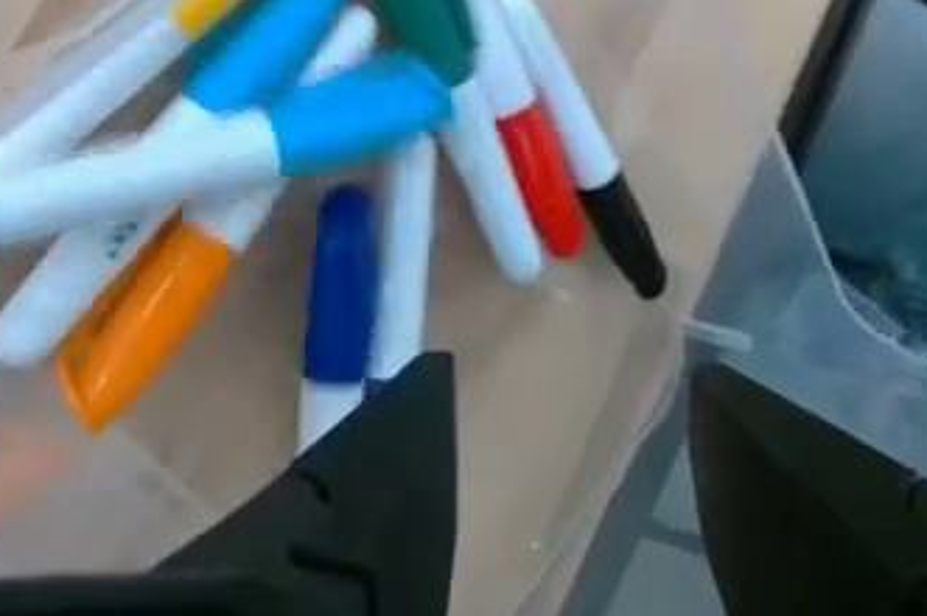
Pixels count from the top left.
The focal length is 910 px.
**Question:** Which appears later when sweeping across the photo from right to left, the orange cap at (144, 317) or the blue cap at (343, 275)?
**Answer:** The orange cap.

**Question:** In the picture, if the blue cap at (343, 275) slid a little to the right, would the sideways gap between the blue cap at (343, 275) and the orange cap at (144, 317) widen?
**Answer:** Yes.

